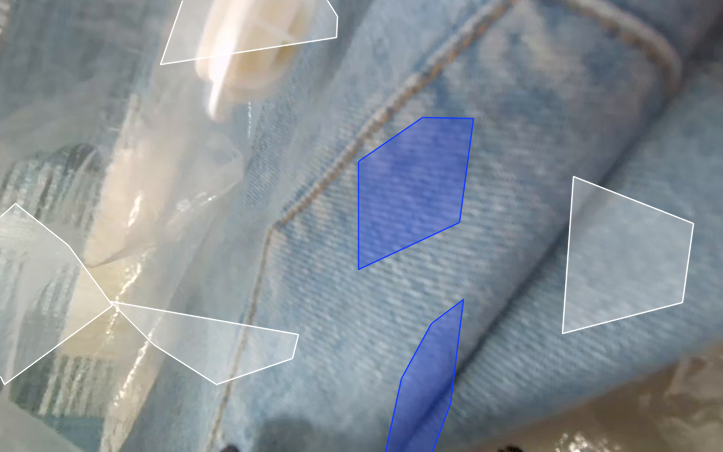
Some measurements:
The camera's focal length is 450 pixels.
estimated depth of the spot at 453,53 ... 2.7 in.
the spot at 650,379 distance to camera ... 4.3 in.
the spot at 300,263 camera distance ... 4.3 in.
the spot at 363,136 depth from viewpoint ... 3.4 in.
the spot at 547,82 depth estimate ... 2.4 in.
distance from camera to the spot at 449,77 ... 2.7 in.
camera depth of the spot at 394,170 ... 3.3 in.
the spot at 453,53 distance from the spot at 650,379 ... 3.6 in.
